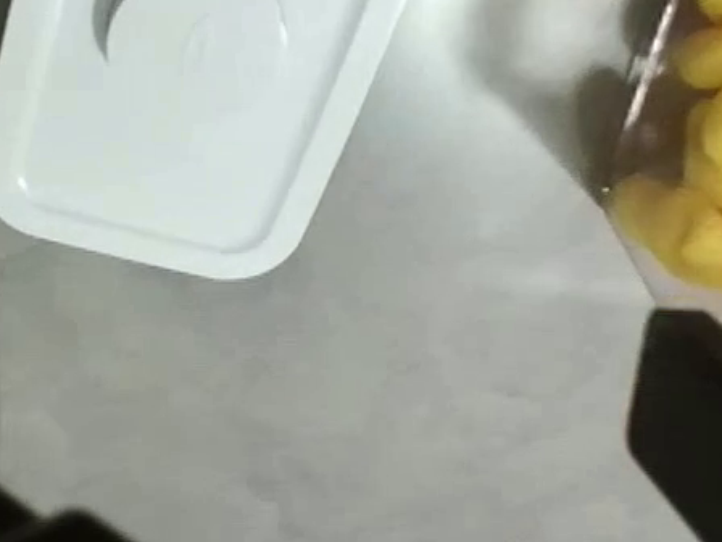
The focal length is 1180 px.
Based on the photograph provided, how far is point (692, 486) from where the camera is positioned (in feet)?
0.519

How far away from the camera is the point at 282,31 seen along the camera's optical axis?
33.6 centimetres

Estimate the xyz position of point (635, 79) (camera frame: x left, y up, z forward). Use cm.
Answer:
(-8.4, 6.1, 39.8)

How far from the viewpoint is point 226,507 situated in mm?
492

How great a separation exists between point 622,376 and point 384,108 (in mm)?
150

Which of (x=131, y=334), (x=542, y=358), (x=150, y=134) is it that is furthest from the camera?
(x=542, y=358)

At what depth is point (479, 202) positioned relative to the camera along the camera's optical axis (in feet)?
1.377

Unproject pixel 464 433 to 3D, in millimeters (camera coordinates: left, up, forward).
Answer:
(-38, -63, 482)

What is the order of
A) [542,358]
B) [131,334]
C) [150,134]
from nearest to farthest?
[150,134], [131,334], [542,358]

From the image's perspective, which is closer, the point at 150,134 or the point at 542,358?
the point at 150,134

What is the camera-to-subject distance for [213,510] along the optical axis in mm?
493

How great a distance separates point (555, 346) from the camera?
461 mm

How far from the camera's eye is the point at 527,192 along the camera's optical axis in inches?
16.52

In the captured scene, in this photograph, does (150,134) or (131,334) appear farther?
(131,334)

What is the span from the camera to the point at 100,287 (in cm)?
42.1

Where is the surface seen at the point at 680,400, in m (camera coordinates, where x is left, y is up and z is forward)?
(-0.038, -0.016, 0.160)

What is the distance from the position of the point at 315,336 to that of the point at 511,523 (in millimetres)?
129

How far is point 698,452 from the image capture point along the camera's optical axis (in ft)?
0.512

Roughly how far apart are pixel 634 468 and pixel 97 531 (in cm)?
43.1

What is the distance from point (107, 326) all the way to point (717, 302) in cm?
20.2

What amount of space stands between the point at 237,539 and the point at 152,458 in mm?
58

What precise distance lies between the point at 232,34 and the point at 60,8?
1.97 inches
